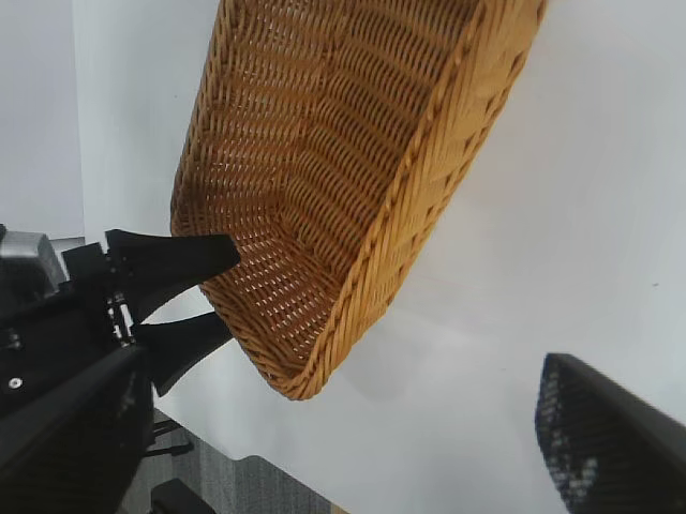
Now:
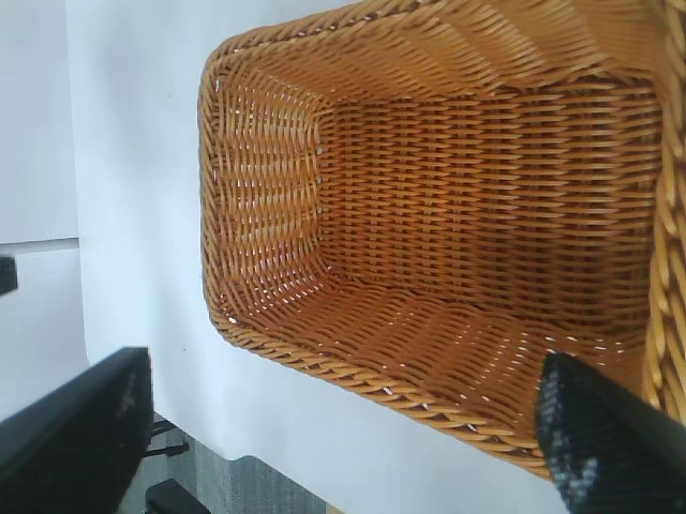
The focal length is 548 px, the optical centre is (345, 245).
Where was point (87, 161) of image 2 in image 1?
[94, 162]
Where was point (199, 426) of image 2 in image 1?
[205, 426]
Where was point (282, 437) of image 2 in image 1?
[288, 437]
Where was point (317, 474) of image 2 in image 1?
[323, 475]
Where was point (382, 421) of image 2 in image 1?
[387, 422]
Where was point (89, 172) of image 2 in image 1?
[96, 173]
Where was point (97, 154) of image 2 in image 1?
[103, 155]
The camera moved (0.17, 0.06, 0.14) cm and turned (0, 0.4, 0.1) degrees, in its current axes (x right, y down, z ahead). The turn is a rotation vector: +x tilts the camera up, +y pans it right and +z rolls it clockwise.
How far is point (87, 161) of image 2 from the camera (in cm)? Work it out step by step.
Same point in image 1: (94, 162)
Lens distortion: small
Without the rotation = (94, 162) rotated by (0, -0.4, -0.1) degrees = (89, 162)
Parallax in x = 89 − 87 = 2 px, too small to triangulate
Estimated depth ≈ 71.1 cm
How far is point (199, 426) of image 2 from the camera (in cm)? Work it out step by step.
Same point in image 1: (205, 426)
Lens distortion: small
Without the rotation = (205, 426) rotated by (0, -0.4, -0.1) degrees = (201, 427)
Parallax in x = 201 − 199 = 2 px, too small to triangulate
Estimated depth ≈ 57.1 cm
